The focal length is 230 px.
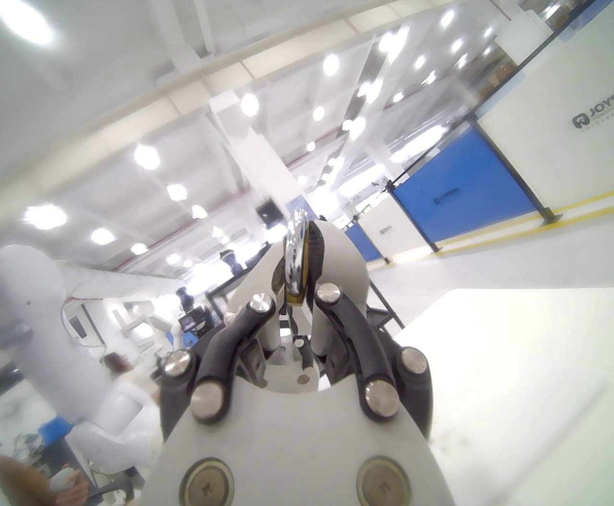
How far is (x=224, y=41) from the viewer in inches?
122.41

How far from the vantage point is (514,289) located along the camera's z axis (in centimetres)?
45.5

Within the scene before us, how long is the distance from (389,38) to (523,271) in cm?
485.8

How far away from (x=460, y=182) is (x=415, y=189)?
0.604 meters

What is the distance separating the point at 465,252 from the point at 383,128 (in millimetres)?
4494

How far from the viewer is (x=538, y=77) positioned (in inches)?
52.92

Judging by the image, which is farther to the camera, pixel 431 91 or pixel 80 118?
pixel 431 91

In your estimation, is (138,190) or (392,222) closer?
(392,222)

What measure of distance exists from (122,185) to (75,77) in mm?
1639

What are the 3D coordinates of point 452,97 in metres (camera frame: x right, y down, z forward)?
(3.841, -3.760, 5.577)

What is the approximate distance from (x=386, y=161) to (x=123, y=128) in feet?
17.567

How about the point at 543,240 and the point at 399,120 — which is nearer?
the point at 543,240

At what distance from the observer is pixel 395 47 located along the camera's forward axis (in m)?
4.214

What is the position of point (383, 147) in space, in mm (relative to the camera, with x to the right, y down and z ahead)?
(2086, -2472, 5776)

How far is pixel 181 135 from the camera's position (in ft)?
11.832

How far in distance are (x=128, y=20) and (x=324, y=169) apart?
14.920 feet

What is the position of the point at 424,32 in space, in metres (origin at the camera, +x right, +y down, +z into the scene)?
(2.443, -4.184, 4.217)

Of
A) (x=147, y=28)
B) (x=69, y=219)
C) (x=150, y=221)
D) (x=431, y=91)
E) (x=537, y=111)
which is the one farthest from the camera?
(x=431, y=91)

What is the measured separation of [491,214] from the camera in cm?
225.6

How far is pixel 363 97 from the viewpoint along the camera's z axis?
500.9cm

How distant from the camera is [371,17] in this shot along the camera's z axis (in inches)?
142.32

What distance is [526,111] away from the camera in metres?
1.529

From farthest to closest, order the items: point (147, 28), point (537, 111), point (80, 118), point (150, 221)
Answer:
1. point (150, 221)
2. point (80, 118)
3. point (147, 28)
4. point (537, 111)
